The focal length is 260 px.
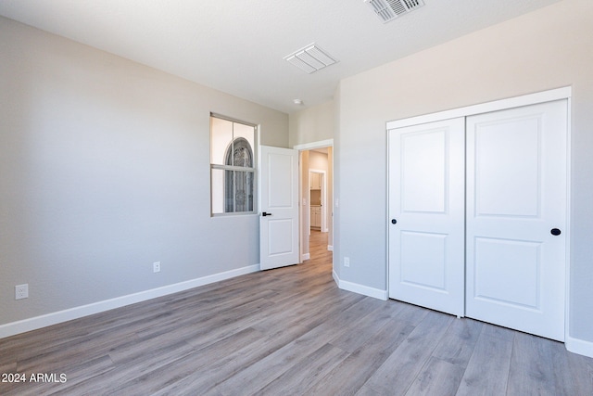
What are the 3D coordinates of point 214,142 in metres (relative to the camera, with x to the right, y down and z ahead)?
(-1.22, -0.83, 3.83)

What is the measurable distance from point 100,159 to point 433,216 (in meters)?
3.59

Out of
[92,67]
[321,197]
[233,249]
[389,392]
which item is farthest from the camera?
[321,197]

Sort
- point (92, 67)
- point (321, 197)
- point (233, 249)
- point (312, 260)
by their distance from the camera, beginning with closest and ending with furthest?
point (92, 67) < point (233, 249) < point (312, 260) < point (321, 197)

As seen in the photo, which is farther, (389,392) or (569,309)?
(569,309)

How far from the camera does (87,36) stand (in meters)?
2.51

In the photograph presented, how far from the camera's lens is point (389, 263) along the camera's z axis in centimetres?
306

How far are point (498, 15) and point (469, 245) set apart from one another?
206 cm

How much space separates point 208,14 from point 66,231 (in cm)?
245

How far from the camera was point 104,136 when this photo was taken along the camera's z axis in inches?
109

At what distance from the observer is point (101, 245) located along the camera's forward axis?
2.74 m

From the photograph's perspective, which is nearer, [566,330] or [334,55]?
[566,330]

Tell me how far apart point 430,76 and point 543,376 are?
2.67 metres

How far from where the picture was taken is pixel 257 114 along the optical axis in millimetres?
4293

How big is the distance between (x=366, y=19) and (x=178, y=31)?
1741mm

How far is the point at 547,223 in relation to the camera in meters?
2.17

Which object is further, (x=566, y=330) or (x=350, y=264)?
(x=350, y=264)

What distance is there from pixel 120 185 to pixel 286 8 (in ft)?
8.11

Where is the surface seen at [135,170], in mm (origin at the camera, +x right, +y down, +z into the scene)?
(-1861, -322, 2986)

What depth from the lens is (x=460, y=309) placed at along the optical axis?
8.48 ft

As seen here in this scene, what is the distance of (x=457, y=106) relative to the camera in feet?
8.39

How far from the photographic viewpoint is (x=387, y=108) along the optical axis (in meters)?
3.02

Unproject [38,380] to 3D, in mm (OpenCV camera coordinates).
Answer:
(-1705, 1206, 1704)
